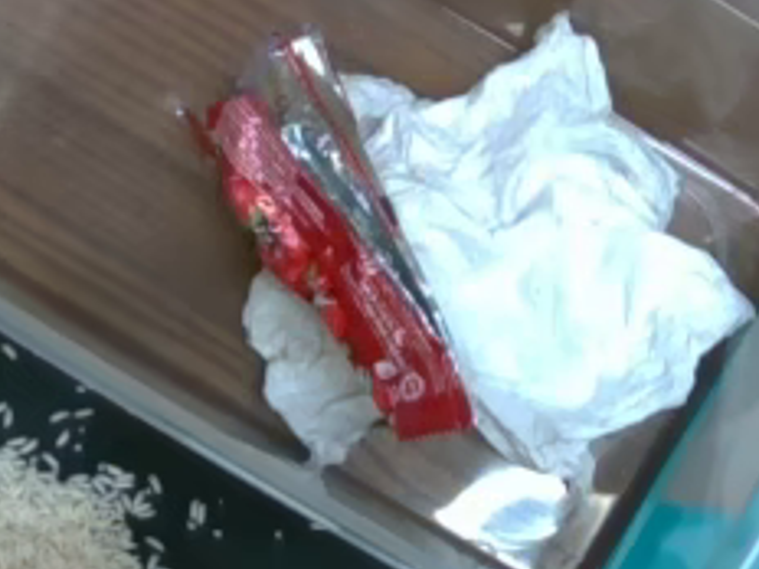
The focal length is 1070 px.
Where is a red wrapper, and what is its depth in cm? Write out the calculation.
Pixel: (276, 129)
Opposite edges: (253, 73), (408, 437)
Span in the image = sqrt((408 - 253)^2 + (437 - 73)^2) = 396 px
Actual span: about 12.1 cm
Distance from the camera = focal length * actual span / span in the image = 1070 * 12.1 / 396 = 32.7 cm
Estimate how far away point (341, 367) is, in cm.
34.6
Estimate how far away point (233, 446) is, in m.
0.280
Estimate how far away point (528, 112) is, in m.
0.341
